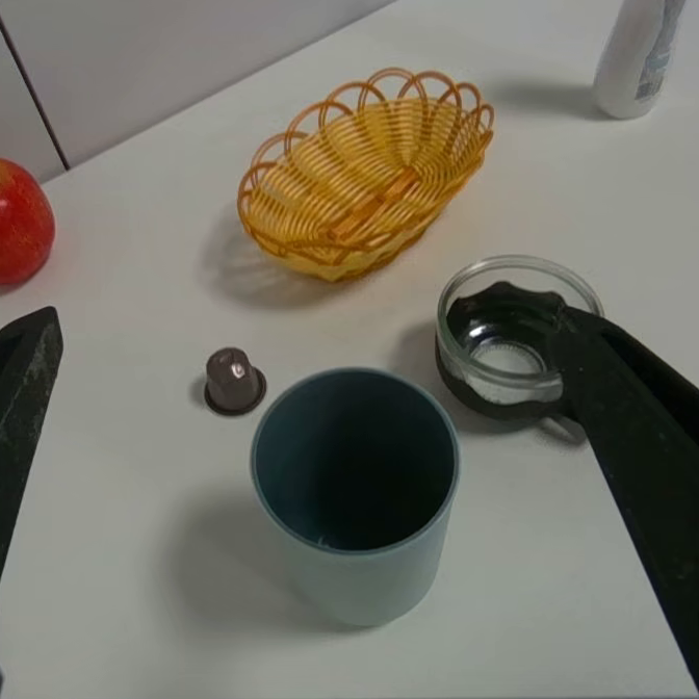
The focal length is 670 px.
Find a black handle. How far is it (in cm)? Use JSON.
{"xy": [513, 336], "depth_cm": 35.9}
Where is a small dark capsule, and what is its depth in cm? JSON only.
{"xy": [234, 379], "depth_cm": 35.6}
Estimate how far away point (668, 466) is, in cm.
8.9
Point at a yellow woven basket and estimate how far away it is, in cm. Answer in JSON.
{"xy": [364, 171], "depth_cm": 44.9}
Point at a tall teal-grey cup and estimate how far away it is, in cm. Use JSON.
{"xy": [353, 494], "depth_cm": 31.3}
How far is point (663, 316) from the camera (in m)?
0.361
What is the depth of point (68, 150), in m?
0.527
